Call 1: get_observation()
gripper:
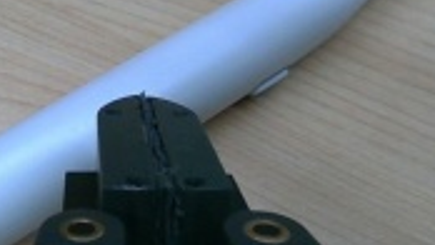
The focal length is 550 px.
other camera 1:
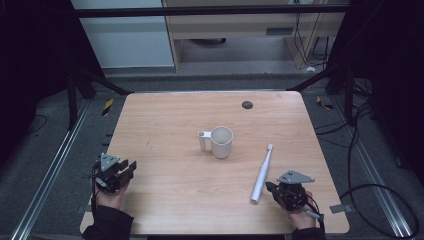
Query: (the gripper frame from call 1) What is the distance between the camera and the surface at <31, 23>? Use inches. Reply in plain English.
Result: The surface at <31, 23> has a depth from the camera of 6.6 inches.
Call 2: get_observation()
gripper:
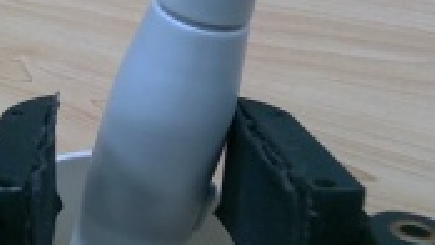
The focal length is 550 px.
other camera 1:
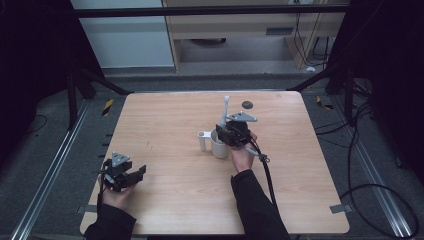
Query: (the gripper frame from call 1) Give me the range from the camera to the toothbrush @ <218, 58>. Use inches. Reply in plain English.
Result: From where the picture was taken, the toothbrush @ <218, 58> is about 5.8 inches away.
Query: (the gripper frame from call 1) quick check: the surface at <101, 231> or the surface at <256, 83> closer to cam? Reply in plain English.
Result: Comparing the surface at <101, 231> with the surface at <256, 83>, the nearer to the camera is the surface at <101, 231>.
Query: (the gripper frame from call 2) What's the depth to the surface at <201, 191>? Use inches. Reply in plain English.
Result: Relative to the camera, the surface at <201, 191> sits at a depth of 3.8 inches.
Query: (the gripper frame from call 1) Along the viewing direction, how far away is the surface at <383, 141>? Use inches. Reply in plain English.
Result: The surface at <383, 141> has a depth from the camera of 6.4 inches.
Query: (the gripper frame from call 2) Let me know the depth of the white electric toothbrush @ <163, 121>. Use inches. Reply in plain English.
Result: The white electric toothbrush @ <163, 121> sits 3.5 inches from the camera.
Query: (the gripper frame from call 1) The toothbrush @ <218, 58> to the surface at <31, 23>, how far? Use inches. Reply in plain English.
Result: Measured in 3D, the distance from the toothbrush @ <218, 58> to the surface at <31, 23> is 2.6 inches.
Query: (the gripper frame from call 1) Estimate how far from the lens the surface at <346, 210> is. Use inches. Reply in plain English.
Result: The surface at <346, 210> appears at a camera distance of 6.0 inches.
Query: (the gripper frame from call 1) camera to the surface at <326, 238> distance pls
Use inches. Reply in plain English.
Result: The estimated depth of the surface at <326, 238> from the camera is 5.8 inches.
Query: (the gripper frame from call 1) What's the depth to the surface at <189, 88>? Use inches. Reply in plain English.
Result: The camera depth at the surface at <189, 88> is 5.6 inches.
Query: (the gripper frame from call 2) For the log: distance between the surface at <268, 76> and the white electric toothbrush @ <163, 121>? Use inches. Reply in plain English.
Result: The distance from the surface at <268, 76> to the white electric toothbrush @ <163, 121> is 8.0 inches.
